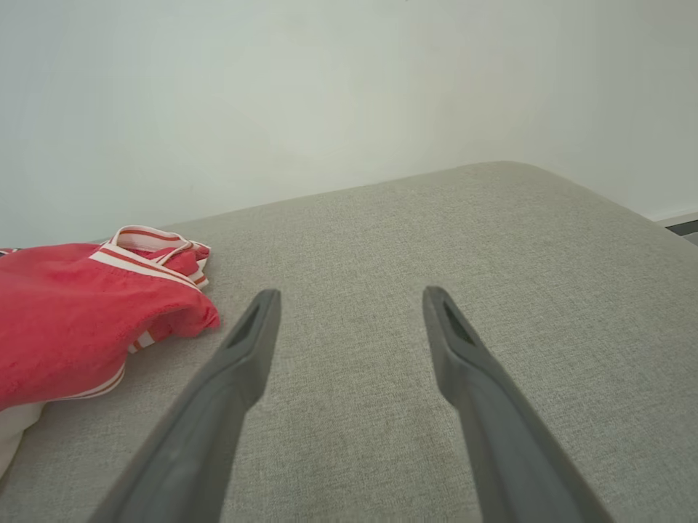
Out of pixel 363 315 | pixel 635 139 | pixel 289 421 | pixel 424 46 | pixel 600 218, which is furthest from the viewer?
pixel 635 139

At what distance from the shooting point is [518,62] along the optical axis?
570 mm

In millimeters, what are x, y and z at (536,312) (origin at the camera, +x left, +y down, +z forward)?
(-124, 33, 224)

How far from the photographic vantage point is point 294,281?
0.283 metres

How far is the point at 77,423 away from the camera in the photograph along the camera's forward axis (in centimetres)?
20.2

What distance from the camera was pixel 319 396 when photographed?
7.68 inches

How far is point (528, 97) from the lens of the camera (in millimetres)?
596

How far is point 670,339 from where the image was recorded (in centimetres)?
19.4

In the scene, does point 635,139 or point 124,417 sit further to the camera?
point 635,139

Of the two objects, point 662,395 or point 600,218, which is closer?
point 662,395

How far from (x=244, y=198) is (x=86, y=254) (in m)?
0.367

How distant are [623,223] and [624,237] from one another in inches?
1.10

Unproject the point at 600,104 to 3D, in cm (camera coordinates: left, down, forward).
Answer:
(-44.7, -28.1, 61.5)

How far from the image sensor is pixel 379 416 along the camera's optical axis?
0.592ft

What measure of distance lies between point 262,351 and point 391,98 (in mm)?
566

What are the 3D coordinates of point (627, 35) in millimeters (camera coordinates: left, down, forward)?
(-461, -374, 567)

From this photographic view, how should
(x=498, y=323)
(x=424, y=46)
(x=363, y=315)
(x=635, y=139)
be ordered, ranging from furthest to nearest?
1. (x=635, y=139)
2. (x=424, y=46)
3. (x=363, y=315)
4. (x=498, y=323)

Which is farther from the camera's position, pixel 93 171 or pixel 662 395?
pixel 93 171

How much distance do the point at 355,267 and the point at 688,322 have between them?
0.742 feet

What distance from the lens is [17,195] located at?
56.0 cm

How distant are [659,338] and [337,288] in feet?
0.688

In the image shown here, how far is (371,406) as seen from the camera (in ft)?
0.610

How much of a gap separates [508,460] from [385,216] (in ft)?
1.037
